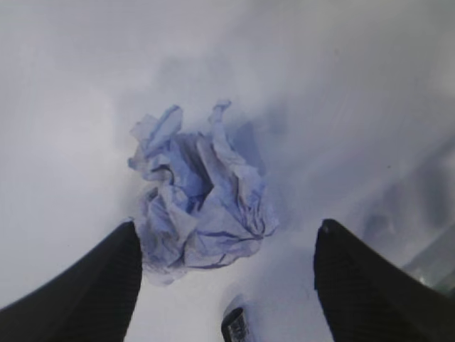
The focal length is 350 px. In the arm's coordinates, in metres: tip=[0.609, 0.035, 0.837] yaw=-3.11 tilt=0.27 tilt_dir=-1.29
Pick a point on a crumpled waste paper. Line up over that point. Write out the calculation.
Crumpled waste paper: at (200, 207)
Going straight down, the gripper lands at: (226, 225)
Error right in the picture: about -0.009 m
Error up in the picture: about 0.007 m
Picture right, in the arm's axes = (cos(yaw), sin(yaw)) = (cos(-3.11), sin(-3.11)) = (-1.000, -0.032)
Picture up, in the arm's axes = (-sin(yaw), cos(yaw)) = (0.032, -1.000)
Move = error right * picture right + error up * picture up = -0.009 * (-1.000, -0.032) + 0.007 * (0.032, -1.000) = (0.009, -0.007) m
Goal = tip + move = (0.609, 0.035) + (0.009, -0.007) = (0.618, 0.028) m
Length of the move = sqrt(0.009^2 + (-0.007)^2) = 0.011 m
Lined up before moving (within 0.02 m)? 0.011 < 0.02, so yes
